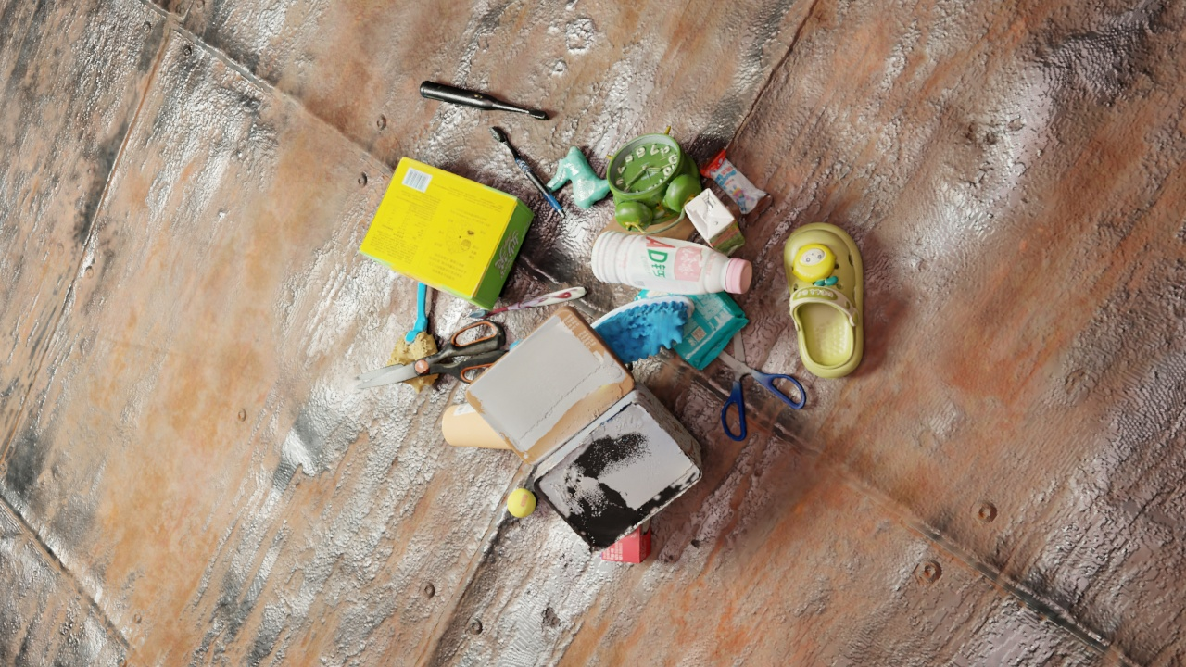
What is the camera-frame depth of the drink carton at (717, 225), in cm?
104.3
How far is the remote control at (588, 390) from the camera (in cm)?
112.7
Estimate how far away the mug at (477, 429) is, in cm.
120.4
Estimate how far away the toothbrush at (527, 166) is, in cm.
120.2
